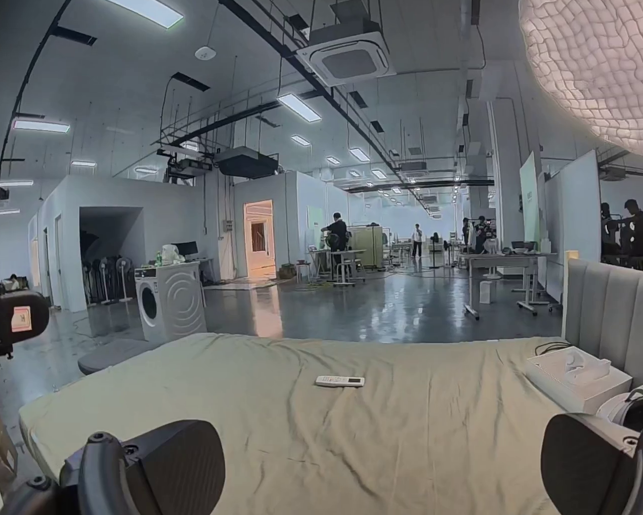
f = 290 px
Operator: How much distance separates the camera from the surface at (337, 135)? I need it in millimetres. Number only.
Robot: 7758
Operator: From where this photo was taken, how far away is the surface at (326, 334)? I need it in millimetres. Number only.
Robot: 3044
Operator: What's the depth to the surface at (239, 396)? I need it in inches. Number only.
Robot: 32.2
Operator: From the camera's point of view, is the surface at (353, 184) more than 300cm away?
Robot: yes
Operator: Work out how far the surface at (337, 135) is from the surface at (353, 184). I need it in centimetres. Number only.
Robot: 152.7
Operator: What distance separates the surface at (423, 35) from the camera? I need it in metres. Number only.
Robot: 4.418
